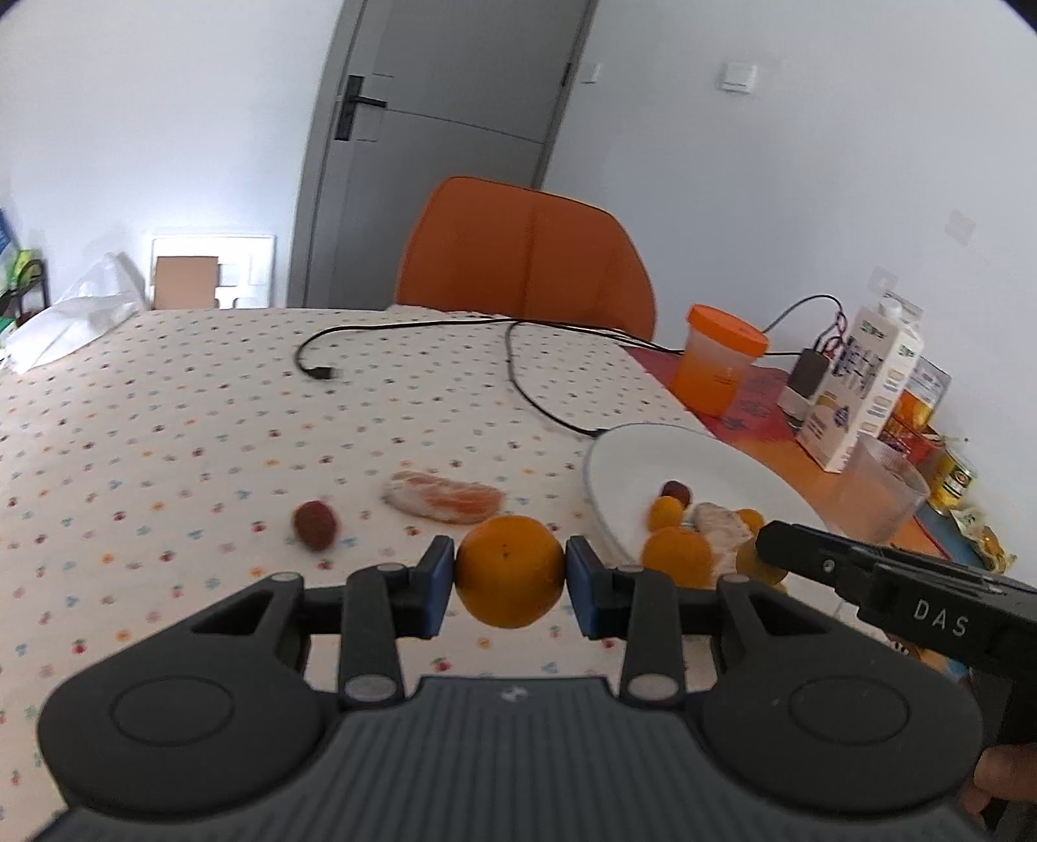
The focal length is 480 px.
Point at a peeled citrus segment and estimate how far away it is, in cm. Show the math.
Pixel: (448, 496)
Edge pixels: (385, 486), (501, 511)
Span in the image = √((501 - 385)² + (511 - 486)²) = 119 px
Actual span ≈ 7.1 cm
Depth = focal length × actual span / span in the image = 480 × 7.1 / 119 = 28.6 cm
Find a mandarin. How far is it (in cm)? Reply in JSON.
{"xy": [511, 570], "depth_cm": 13.1}
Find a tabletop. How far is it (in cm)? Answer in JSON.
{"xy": [195, 402], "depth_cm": 30.5}
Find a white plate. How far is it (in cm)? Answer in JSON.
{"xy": [681, 454], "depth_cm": 37.5}
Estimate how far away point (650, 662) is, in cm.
6.6
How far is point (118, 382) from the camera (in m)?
0.293
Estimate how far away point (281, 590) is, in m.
0.085
